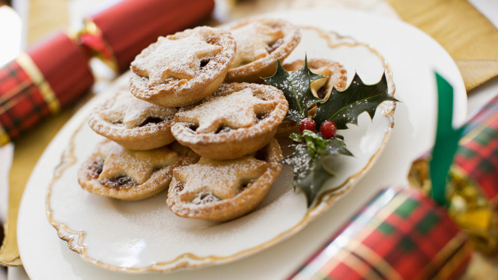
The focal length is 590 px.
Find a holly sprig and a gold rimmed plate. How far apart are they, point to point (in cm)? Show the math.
Holly sprig: pixel (324, 116), depth ≈ 35.8 cm
Gold rimmed plate: pixel (204, 239), depth ≈ 33.9 cm
Gap in the image plane ≈ 10.1 cm
Depth gap = 35.8 - 33.9 = 1.9 cm
Total distance = sqrt(gap in the image plane^2 + depth gap^2) = sqrt(10.1^2 + 1.9^2) = 10.3 cm
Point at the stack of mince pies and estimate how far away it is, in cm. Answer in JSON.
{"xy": [196, 122], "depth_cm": 35.5}
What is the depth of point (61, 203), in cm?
39.8
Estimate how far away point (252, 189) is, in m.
0.337
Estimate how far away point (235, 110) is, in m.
0.348
